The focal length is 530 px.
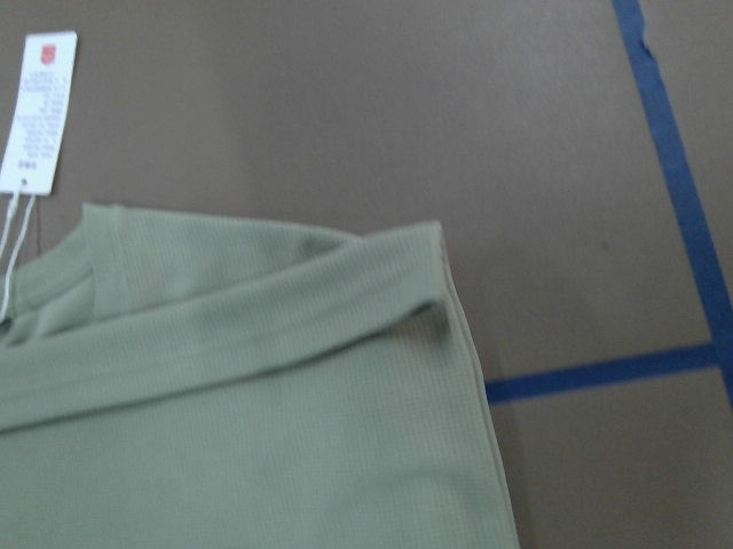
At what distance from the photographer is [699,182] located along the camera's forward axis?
0.215 m

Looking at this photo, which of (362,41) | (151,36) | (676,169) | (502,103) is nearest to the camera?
(676,169)

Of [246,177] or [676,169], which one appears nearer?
[676,169]

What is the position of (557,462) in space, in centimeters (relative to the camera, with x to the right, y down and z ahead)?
(7.8, 7.8, 21.8)

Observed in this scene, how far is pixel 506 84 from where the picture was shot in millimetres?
241

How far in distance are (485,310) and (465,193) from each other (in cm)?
5.4

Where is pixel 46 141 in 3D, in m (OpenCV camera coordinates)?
(-0.188, -0.077, 0.310)

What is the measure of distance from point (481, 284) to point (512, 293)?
0.014 m

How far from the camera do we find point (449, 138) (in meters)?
0.245

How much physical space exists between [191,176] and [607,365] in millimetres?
220

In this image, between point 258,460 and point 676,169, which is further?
point 258,460

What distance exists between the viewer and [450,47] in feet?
0.821

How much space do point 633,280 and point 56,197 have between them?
0.304m

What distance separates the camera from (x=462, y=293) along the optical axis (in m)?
0.236

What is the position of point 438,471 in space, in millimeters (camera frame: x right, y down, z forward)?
(29, 84, 222)

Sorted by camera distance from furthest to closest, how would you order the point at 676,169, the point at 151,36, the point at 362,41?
the point at 151,36, the point at 362,41, the point at 676,169

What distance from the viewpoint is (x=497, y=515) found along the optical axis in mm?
215

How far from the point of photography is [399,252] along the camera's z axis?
232mm

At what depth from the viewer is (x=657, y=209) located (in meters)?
0.218

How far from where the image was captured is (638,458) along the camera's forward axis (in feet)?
0.688

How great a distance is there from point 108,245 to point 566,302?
22.7 centimetres

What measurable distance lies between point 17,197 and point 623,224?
32.4 cm

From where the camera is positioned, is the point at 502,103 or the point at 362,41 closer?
the point at 502,103
